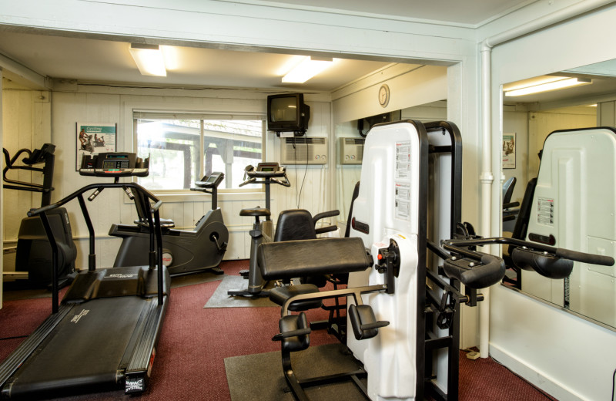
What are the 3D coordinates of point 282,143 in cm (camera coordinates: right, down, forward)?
(-39, -86, 583)

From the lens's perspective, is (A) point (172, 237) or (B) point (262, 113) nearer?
(A) point (172, 237)

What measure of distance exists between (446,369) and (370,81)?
3380 millimetres

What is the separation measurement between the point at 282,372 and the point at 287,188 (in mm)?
3518

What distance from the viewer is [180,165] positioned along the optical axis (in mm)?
5613

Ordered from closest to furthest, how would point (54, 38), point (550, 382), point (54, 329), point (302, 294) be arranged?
point (302, 294), point (550, 382), point (54, 329), point (54, 38)

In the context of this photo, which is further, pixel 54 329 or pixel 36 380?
pixel 54 329

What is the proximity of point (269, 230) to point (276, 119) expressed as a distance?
5.84 ft

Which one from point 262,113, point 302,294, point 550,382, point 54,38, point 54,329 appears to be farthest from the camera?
point 262,113

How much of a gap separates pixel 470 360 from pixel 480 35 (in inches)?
92.7

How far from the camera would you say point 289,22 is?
2.53 m

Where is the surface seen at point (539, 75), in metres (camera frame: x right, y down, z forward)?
(1.45, -0.78, 2.45)

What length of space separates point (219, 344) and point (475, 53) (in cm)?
296

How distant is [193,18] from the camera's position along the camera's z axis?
2.35 m

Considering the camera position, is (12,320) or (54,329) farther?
(12,320)

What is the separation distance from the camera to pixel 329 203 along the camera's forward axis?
6.07m

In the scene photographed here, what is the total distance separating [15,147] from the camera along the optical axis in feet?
16.0

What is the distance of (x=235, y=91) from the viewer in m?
5.64

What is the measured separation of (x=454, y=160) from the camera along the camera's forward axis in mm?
2119

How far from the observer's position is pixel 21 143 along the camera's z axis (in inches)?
193

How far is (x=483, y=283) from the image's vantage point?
1.58m

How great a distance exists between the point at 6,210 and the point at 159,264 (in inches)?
111

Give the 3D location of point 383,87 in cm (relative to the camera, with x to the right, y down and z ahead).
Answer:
(84, -125, 433)
